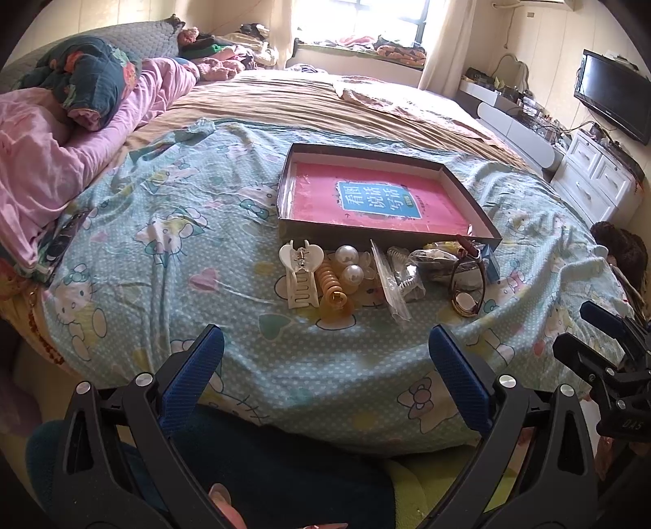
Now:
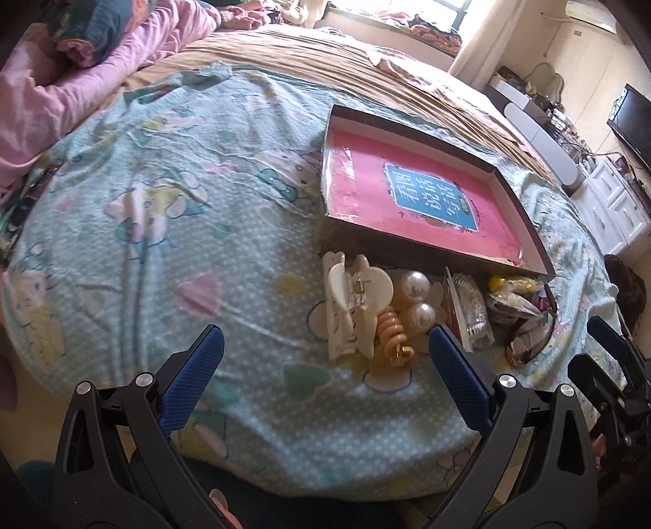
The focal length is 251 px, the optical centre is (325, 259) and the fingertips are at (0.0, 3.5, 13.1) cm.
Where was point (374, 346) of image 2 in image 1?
[318, 297]
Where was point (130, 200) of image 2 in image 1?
[153, 229]
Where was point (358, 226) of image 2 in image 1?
[304, 222]
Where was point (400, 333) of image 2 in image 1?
[335, 285]
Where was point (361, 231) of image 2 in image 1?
[307, 225]
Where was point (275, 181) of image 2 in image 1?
[252, 206]
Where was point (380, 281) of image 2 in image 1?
[315, 252]
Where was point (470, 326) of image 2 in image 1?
[401, 282]
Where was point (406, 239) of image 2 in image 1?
[342, 226]
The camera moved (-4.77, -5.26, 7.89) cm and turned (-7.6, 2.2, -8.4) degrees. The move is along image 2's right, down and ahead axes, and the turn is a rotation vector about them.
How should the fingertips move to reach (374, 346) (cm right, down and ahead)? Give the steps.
Match in image 1: (318, 297)
Lens distortion: small
Without the rotation = (318, 297) rotated by (7.6, -2.2, 8.4) degrees = (305, 261)
Shift in y = 261 − 346 = -85 px
Pixels from centre = 261 − 259 = 2 px
Depth = (focal length × move down − pixels from centre × move ahead) ÷ shift = (251 × (-5.26) − 2 × 7.89) ÷ (-85) = (-1320.26 − 15.78) ÷ (-85) = -1336.04 ÷ (-85) = 15.7 cm
Right of the camera ≈ 3.3 cm
Down from the camera ≈ 5.8 cm
Offset = (right, down, depth) − fingertips = (3.3, 5.8, 15.7) − (0.0, 3.5, 13.1) = (3.3, 2.3, 2.6) cm
Between the fingers? no
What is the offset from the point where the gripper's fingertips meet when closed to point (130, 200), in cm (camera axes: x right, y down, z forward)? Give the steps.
Match in image 1: (153, 229)
Lens distortion: large, but it mostly cancels out here
Without the rotation = (153, 229) rotated by (7.6, -2.2, 8.4) degrees = (142, 166)
Shift in y = 166 − 200 = -34 px
Pixels from centre = 166 − 259 = -93 px
Depth = (focal length × move down − pixels from centre × move ahead) ÷ shift = (251 × (-5.26) − (-93) × 7.89) ÷ (-34) = (-1320.26 − (-733.77)) ÷ (-34) = -586.49 ÷ (-34) = 17.2 cm
Right of the camera ≈ -17.6 cm
Down from the camera ≈ -5.4 cm
Offset = (right, down, depth) − fingertips = (-17.6, -5.4, 17.2) − (0.0, 3.5, 13.1) = (-17.6, -8.9, 4.1) cm
Between the fingers? no
